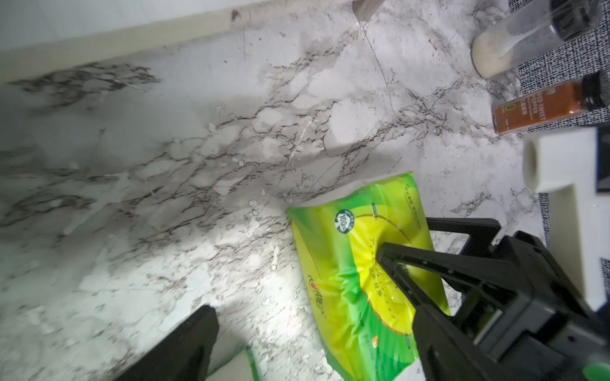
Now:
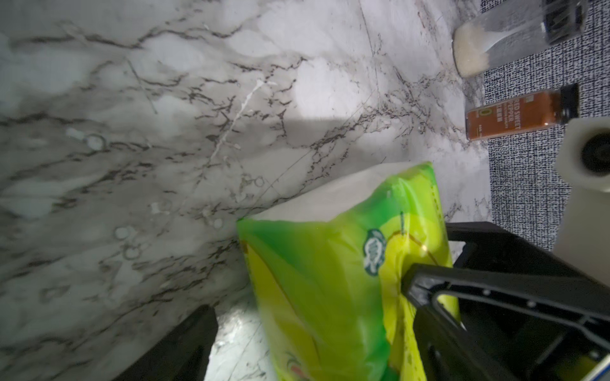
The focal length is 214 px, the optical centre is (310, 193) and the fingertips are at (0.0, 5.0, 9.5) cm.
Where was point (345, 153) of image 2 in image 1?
[367, 157]
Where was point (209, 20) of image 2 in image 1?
[283, 95]
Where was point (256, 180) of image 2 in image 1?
[309, 177]
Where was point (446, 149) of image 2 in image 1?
[468, 145]
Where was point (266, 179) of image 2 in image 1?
[315, 176]
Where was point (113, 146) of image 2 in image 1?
[247, 164]
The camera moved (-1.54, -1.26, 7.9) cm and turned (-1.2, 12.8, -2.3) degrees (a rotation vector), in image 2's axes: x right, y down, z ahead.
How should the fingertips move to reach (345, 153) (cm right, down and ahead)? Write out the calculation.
Same point in image 1: (367, 157)
Lens distortion: small
With the camera's turn undone = (367, 157) rotated by (1.2, -12.8, 2.3) degrees = (319, 155)
Shift in x = 319 - 345 = -26 px
Pixels from centre = 319 - 310 = 9 px
Depth = (focal length × move right - pixels from centre × move ahead) / shift = (214 × (-1.54) - 9 × 7.9) / (-26) = (-329.56 - 71.1) / (-26) = -400.66 / (-26) = 15.4 cm
Right of the camera ≈ 2.5 cm
Down from the camera ≈ -2.7 cm
From the fingertips = (right, down, depth) - fingertips = (2.5, -2.7, 15.4) - (0.0, 5.0, 9.5) = (2.5, -7.7, 5.9) cm
Between the fingers? no
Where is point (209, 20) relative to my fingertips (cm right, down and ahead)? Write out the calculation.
Same point in image 1: (283, 95)
Lens distortion: small
With the camera's turn undone = (283, 95) rotated by (1.2, -12.8, 2.3) degrees = (236, 82)
Shift in y = 82 - 20 = 62 px
Pixels from centre = 82 - 193 = -111 px
Depth = (focal length × move down - pixels from centre × move ahead) / shift = (214 × (-1.26) - (-111) × 7.9) / 62 = (-269.64 - (-876.9)) / 62 = 607.26 / 62 = 9.8 cm
Right of the camera ≈ -4.7 cm
Down from the camera ≈ -7.4 cm
From the fingertips = (right, down, depth) - fingertips = (-4.7, -7.4, 9.8) - (0.0, 5.0, 9.5) = (-4.7, -12.4, 0.3) cm
Between the fingers? no
